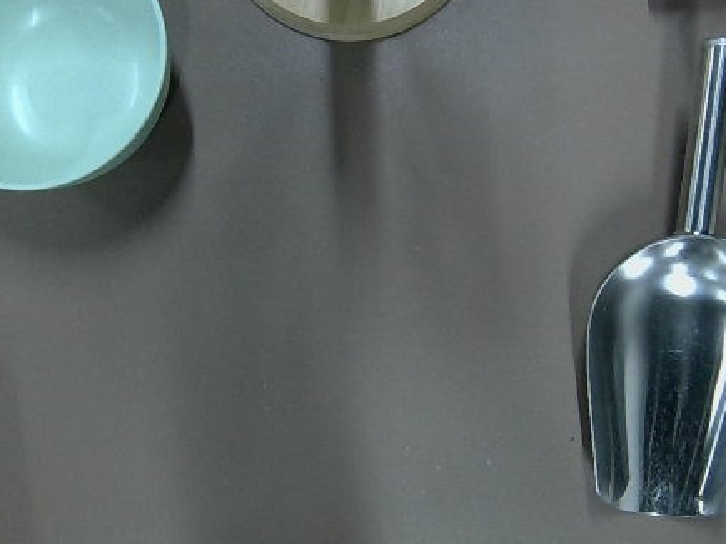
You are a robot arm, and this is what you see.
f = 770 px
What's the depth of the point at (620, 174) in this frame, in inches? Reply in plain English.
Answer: The distance from the camera to the point at (620, 174) is 16.1 inches.
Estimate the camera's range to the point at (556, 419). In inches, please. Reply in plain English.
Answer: The point at (556, 419) appears at a camera distance of 15.9 inches.
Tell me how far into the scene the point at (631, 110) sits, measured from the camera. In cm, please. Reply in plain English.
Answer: From where the picture was taken, the point at (631, 110) is about 41.0 centimeters away.
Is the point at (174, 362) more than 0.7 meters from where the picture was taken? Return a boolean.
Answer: False
